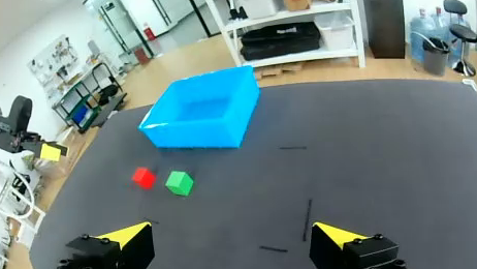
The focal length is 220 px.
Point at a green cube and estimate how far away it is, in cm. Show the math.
Pixel: (179, 183)
Edge pixels: (168, 177), (191, 189)
Size in the image = sqrt((191 - 168)^2 + (189 - 177)^2) = 26 px
Real size: about 4.5 cm
Depth = focal length * real size / size in the image = 220 * 4.5 / 26 = 38.1 cm
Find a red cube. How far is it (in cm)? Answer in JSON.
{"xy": [144, 178], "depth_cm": 40.1}
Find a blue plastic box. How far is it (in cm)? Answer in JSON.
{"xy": [203, 111], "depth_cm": 51.2}
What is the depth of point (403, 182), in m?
0.231
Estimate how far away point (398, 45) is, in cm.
133.9
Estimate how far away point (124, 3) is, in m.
3.248
